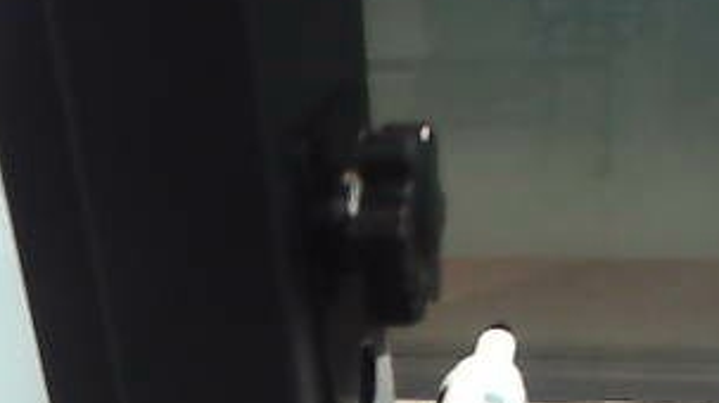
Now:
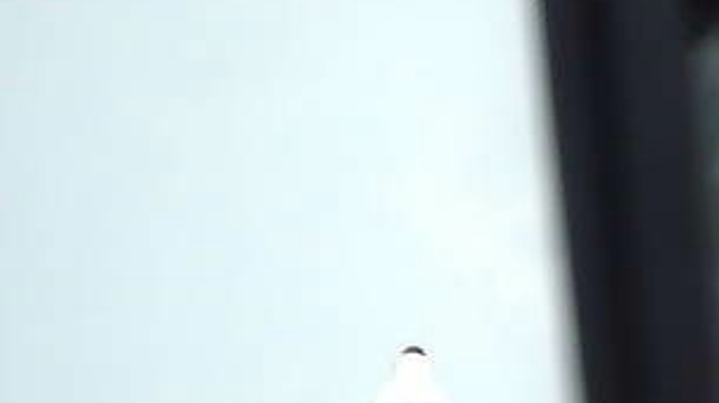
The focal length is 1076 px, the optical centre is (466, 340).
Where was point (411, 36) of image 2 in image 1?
out of view
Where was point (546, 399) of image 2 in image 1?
out of view
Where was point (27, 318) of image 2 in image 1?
out of view
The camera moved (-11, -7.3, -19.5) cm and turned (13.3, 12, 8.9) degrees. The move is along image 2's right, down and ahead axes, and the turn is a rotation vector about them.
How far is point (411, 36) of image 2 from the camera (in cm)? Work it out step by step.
Same point in image 1: out of view, so can't triangulate
Estimated depth ≈ 26.9 cm
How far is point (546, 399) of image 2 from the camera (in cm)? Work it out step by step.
Same point in image 1: out of view, so can't triangulate
Estimated depth ≈ 28.7 cm
